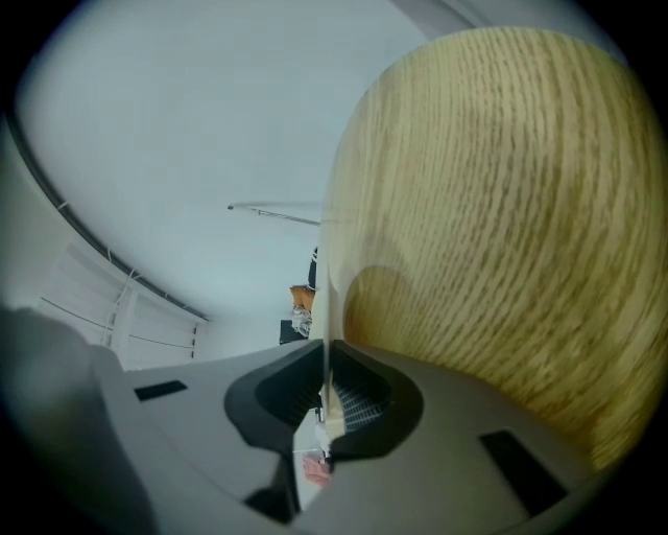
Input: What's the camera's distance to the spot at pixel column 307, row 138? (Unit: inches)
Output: roughly 19.6 in
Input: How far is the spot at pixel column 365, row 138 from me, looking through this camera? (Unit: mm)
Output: roughly 134 mm
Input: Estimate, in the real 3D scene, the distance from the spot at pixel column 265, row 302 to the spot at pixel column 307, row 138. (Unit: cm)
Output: roughly 208.9 cm
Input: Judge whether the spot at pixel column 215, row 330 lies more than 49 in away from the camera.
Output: yep
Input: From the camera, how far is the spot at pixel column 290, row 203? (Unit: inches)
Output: roughly 30.0 in
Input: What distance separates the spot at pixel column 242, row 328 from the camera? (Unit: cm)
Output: roughly 263.7 cm
